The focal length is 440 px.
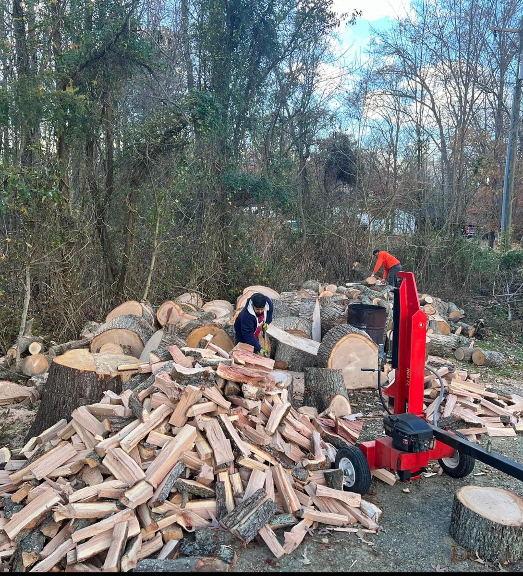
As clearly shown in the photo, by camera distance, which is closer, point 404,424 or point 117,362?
point 404,424

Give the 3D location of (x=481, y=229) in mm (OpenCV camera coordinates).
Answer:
(6906, -1843, 13805)

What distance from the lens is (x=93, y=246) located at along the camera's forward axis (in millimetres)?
8516

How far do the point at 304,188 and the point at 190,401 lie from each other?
11.1m

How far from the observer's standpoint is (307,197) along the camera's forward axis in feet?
45.2

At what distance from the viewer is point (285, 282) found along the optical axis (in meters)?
11.5

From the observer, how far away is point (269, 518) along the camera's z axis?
10.4 ft

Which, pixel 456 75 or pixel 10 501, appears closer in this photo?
pixel 10 501

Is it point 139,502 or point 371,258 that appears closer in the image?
point 139,502

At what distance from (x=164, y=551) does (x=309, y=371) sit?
9.14 feet

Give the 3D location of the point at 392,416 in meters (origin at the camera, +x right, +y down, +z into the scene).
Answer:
(1.09, 1.07, 3.66)

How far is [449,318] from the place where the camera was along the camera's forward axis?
10859 millimetres

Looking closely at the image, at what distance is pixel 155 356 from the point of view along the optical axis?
4496 millimetres

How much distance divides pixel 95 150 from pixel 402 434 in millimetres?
7825

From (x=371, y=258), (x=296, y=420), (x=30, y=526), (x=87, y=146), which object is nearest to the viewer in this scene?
(x=30, y=526)

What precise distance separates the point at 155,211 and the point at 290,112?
656 cm

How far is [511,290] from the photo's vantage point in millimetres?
11930

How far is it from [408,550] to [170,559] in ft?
5.49

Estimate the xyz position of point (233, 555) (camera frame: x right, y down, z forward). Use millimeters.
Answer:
(-179, 1714, 2826)

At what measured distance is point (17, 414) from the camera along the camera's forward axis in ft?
17.3

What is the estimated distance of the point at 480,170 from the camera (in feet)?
46.6

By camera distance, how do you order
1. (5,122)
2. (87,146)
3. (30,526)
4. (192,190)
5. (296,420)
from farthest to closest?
(192,190)
(87,146)
(5,122)
(296,420)
(30,526)

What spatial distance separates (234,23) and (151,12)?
224 centimetres
